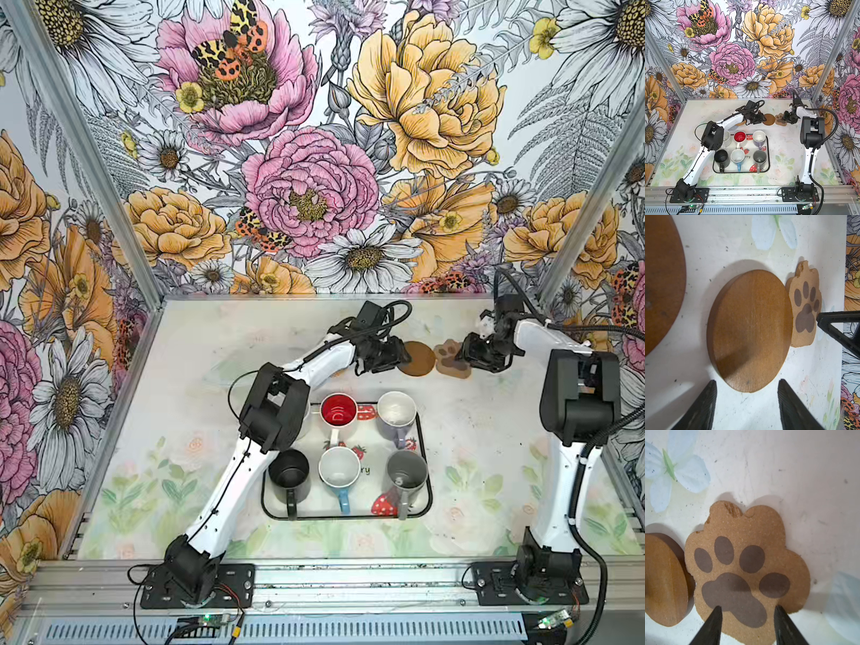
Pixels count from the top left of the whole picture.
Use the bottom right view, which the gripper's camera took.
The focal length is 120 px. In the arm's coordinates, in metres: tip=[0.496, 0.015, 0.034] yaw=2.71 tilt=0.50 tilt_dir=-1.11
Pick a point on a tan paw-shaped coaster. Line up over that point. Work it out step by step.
Tan paw-shaped coaster: at (747, 569)
Where the gripper would land: (752, 603)
Gap right in the picture: about -0.004 m
Gap up in the picture: about 0.028 m
Picture right, in the arm's axes = (cos(yaw), sin(yaw)) = (cos(2.71), sin(2.71)) = (-0.908, 0.418)
Picture up, in the arm's axes = (-sin(yaw), cos(yaw)) = (-0.418, -0.908)
Move = gap right * picture right + gap up * picture up = -0.004 * (-0.908, 0.418) + 0.028 * (-0.418, -0.908) = (-0.008, -0.027) m
Goal = tip + move = (0.496, 0.015) + (-0.008, -0.027) = (0.488, -0.012) m
Distance to move = sqrt((-0.008)^2 + (-0.027)^2) = 0.028 m
Lined up already (within 0.02 m)? 0.028 >= 0.02, so no
